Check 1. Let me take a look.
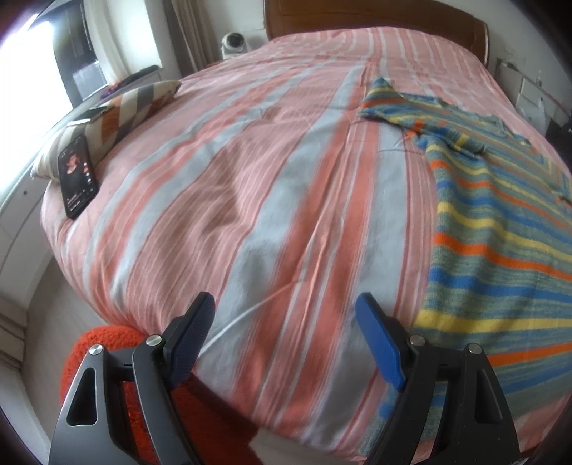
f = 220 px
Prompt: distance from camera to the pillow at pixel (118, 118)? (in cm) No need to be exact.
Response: ~30 cm.

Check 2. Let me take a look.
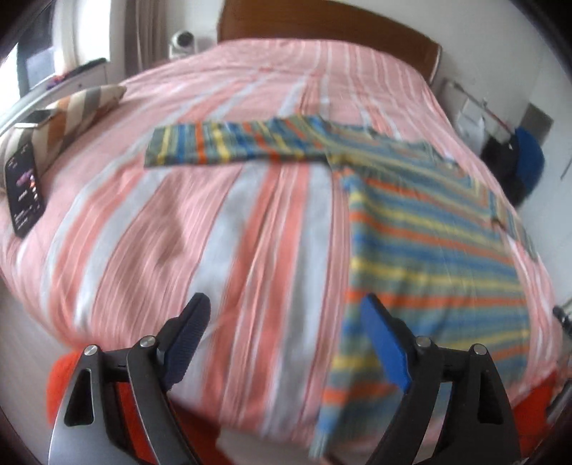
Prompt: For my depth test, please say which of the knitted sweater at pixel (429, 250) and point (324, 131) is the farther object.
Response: Point (324, 131).

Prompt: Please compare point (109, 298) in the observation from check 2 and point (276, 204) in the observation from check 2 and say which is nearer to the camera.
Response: Point (109, 298) in the observation from check 2.

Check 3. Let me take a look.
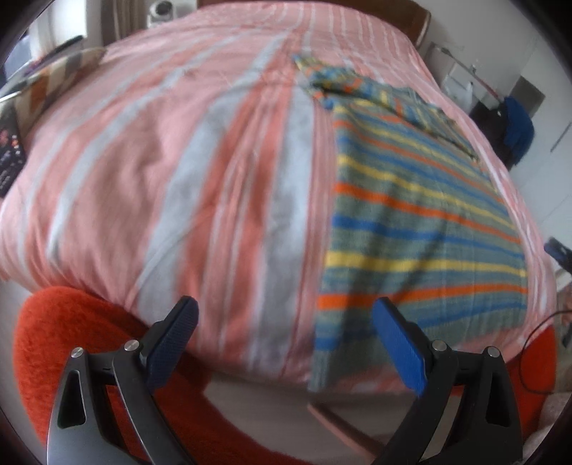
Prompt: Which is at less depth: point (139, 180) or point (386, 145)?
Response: Point (139, 180).

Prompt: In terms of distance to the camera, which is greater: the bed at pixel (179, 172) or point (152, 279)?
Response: The bed at pixel (179, 172).

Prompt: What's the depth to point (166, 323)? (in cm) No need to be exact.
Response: ~8 cm.

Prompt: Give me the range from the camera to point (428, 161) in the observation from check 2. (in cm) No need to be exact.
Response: ~37 cm.

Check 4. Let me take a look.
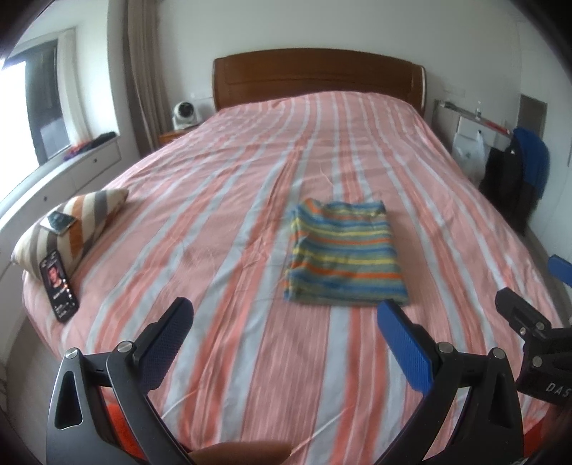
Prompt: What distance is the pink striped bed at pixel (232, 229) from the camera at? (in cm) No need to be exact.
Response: ~43 cm.

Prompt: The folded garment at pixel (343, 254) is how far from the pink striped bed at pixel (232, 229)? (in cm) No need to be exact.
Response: ~22 cm.

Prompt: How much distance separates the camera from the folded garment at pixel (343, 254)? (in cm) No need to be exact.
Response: ~36 cm.

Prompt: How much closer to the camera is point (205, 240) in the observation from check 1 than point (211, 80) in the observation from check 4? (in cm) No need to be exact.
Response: 149 cm.

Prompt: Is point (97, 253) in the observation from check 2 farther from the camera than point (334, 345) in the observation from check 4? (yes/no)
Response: No.

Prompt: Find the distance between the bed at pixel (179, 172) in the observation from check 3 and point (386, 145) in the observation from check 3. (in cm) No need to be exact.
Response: ~20 cm.

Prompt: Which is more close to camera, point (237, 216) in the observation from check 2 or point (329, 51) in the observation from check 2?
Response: Point (237, 216) in the observation from check 2.

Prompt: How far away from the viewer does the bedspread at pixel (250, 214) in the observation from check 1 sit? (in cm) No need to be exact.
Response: ~16 cm.

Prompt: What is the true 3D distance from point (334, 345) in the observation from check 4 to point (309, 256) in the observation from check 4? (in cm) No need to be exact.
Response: ~15 cm.

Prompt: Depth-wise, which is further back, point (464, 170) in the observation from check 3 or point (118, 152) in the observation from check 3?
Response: Point (464, 170) in the observation from check 3.

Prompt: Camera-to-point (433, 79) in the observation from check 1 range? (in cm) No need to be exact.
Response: ~45 cm.

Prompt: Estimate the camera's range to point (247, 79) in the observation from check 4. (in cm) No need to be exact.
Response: ~150 cm.

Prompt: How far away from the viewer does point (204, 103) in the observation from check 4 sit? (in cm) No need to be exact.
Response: ~181 cm.

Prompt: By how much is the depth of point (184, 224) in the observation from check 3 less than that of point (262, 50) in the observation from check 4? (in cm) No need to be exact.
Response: 122 cm.

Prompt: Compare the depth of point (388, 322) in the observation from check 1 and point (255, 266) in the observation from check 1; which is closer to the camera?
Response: Point (388, 322) in the observation from check 1.

